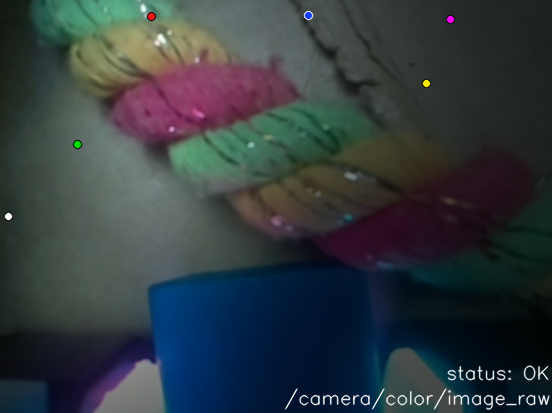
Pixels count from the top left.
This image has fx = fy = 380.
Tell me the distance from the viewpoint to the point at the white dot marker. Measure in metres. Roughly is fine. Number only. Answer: 0.07
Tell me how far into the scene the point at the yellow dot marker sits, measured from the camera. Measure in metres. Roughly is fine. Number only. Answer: 0.07
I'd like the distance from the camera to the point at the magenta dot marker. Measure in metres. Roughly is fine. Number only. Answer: 0.07
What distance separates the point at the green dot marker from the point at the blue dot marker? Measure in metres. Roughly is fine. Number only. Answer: 0.05
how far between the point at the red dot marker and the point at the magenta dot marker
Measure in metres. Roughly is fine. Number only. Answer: 0.05
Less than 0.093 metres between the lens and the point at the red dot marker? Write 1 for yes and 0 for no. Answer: 1
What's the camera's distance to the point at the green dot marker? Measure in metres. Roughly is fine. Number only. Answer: 0.07
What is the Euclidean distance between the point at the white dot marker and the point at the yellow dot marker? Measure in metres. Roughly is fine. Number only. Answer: 0.08
